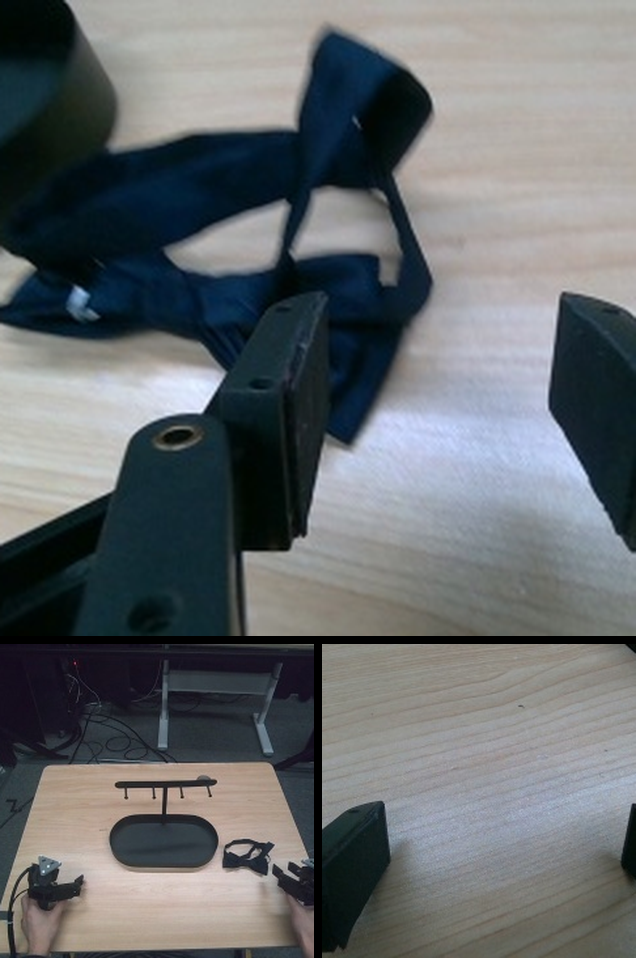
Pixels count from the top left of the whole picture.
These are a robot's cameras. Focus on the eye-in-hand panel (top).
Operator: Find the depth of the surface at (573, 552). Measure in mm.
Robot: I'd say 120 mm.
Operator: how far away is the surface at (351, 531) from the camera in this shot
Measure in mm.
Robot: Its depth is about 134 mm.
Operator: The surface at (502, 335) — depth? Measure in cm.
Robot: Roughly 15.4 cm.
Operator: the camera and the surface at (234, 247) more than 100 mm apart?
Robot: yep
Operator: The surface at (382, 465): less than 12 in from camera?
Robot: yep
